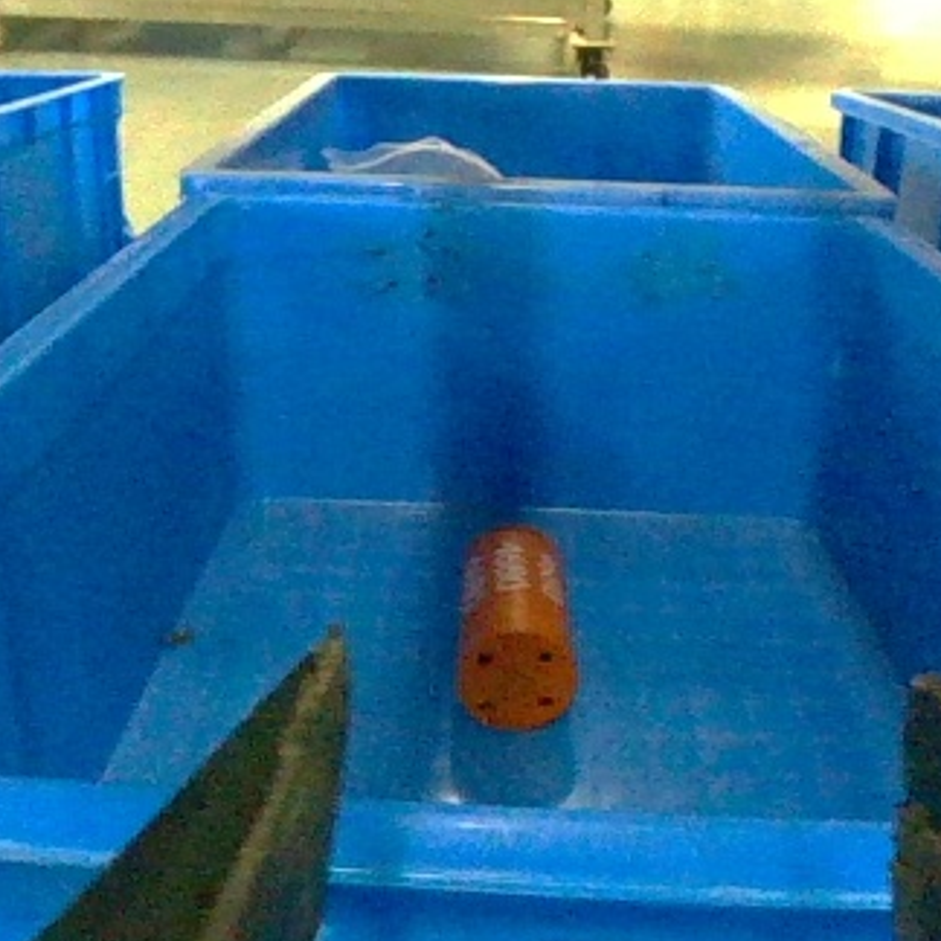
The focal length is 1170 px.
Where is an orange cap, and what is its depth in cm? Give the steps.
Pixel: (515, 628)
Edge pixels: (460, 628), (573, 628)
Span in pixels = 573 - 460 = 113 px
Actual span ≈ 4.2 cm
Depth = focal length × actual span / span in pixels = 1170 × 4.2 / 113 = 43.5 cm
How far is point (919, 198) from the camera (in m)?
0.819
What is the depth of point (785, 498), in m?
0.583
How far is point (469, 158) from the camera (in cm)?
77.6
